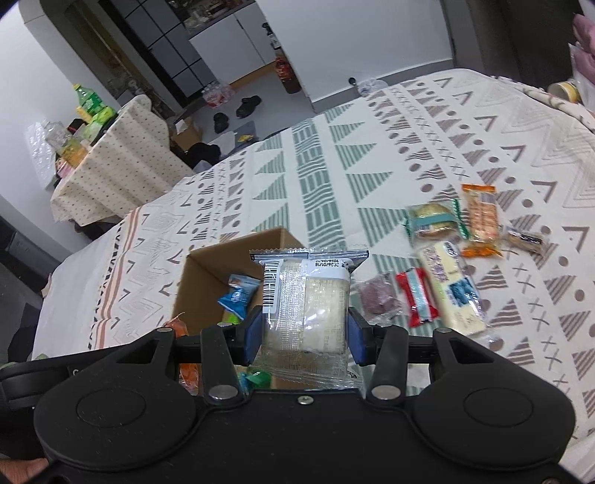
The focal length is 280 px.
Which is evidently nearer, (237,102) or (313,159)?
(313,159)

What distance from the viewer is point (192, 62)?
245.6 cm

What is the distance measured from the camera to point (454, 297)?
249 millimetres

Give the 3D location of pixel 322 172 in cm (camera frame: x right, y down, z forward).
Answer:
(3.2, -12.9, 48.2)

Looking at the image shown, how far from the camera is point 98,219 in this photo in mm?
815

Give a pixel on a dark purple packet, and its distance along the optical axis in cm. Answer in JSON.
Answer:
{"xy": [378, 298], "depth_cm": 28.7}

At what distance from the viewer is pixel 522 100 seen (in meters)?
0.318

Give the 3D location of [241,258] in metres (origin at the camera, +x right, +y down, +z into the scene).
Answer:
(-0.081, 0.017, 0.350)

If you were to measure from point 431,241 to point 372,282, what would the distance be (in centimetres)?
9.6

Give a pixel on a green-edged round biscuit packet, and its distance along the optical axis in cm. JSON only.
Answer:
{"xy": [433, 222], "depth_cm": 31.3}

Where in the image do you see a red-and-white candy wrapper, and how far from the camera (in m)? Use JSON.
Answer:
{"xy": [417, 298], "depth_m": 0.277}

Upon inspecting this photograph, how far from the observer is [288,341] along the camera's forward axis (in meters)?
0.127

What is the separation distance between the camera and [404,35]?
1108mm

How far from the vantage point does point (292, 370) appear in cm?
12.5

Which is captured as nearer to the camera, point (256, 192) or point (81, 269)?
point (256, 192)

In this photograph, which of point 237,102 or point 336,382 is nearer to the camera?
point 336,382

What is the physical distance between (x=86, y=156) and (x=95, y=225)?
0.719 m

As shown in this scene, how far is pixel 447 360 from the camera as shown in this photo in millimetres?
67

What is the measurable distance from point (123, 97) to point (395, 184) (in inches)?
119.48

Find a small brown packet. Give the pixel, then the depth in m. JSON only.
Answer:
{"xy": [526, 238], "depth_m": 0.243}

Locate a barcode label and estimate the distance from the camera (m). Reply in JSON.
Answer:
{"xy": [271, 286], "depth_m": 0.138}

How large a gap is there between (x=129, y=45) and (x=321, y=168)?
3292mm

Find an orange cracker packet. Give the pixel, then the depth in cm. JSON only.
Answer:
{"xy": [482, 220], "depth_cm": 28.2}
